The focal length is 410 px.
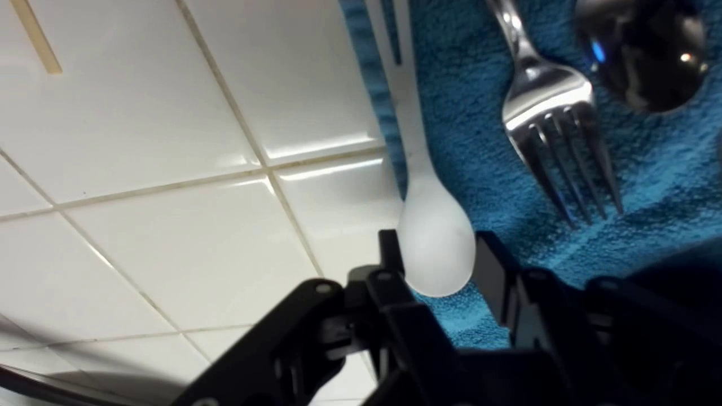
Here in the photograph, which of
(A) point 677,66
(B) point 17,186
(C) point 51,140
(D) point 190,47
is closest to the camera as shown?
(A) point 677,66

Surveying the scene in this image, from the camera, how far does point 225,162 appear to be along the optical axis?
174 millimetres

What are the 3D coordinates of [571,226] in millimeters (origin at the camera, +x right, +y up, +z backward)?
(86, -9, -171)

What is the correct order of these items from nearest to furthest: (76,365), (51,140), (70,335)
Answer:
(51,140) → (70,335) → (76,365)

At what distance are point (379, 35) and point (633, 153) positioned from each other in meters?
0.099

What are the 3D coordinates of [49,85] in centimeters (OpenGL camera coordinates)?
(-11.8, 4.5, -15.7)

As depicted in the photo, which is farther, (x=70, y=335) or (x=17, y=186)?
(x=70, y=335)

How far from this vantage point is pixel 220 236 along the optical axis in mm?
205

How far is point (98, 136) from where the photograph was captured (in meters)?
0.170

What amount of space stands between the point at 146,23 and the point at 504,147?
131 millimetres

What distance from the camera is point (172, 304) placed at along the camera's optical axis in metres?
0.250

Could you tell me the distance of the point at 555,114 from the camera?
0.449 ft

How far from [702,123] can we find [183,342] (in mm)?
300

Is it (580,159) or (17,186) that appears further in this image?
(17,186)

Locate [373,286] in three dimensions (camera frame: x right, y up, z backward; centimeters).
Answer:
(0.3, -2.4, -12.1)

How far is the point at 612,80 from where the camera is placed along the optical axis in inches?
4.99

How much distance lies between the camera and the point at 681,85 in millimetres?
120

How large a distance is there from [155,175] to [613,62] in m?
0.178

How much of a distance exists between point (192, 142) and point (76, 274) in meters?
0.134

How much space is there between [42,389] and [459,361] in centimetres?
32.2

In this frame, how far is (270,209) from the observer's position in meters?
0.190

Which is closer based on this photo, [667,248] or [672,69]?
[672,69]

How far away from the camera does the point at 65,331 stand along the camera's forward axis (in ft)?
0.932
